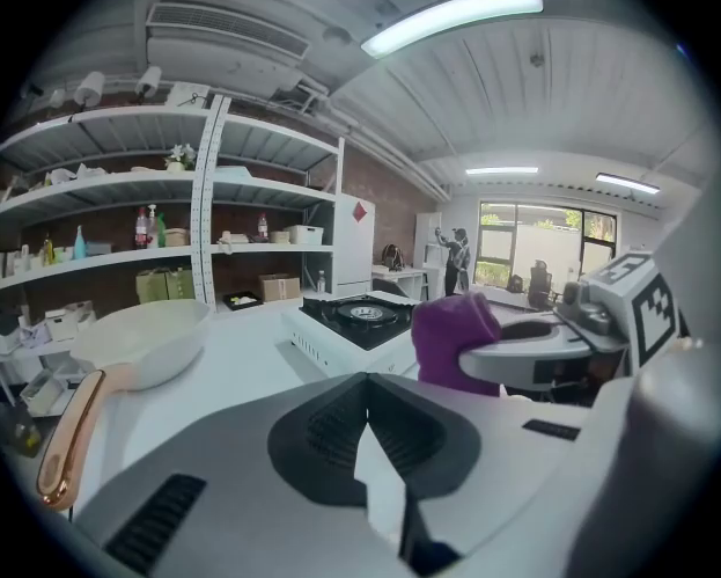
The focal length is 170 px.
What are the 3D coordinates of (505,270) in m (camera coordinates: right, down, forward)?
(3.690, -0.483, 3.714)

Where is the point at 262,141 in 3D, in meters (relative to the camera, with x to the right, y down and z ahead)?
(-0.781, -1.169, 1.044)

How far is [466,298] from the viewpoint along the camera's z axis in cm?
13.5

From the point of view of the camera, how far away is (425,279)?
3494 millimetres

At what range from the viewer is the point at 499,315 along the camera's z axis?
9.439ft

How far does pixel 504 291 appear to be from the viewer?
11.749ft

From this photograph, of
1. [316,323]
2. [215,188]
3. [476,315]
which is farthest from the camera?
[215,188]

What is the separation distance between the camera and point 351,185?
7.520 ft

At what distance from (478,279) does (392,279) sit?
3345 millimetres

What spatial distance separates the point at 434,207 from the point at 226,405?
5.242 metres

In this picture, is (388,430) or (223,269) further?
(223,269)

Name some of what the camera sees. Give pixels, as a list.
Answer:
- shelves [117, 187]

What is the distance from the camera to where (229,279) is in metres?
1.436

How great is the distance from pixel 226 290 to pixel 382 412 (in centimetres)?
184.6

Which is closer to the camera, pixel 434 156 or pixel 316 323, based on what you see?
pixel 316 323

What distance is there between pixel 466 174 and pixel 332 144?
314.0cm

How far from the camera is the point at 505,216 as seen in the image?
3.507 m

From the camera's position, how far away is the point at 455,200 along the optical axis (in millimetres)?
4147
